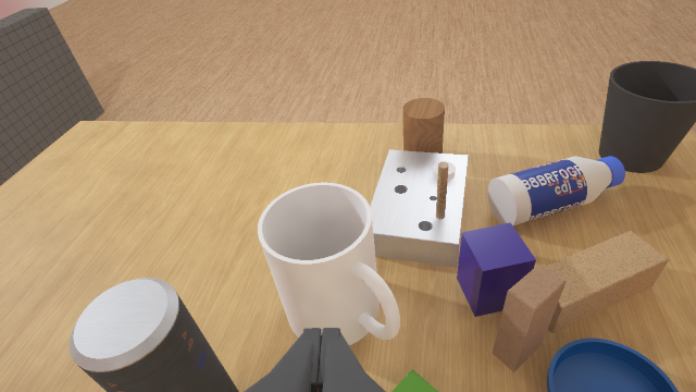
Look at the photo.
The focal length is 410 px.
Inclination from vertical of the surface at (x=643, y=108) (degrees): 9 degrees
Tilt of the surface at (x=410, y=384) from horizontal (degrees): 0 degrees
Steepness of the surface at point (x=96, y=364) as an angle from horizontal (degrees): 44 degrees
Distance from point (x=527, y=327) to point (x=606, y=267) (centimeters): 10 centimetres
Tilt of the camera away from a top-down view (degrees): 49 degrees
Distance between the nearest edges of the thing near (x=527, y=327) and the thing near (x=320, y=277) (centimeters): 7 centimetres
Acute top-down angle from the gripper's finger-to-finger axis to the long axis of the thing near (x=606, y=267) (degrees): 21 degrees
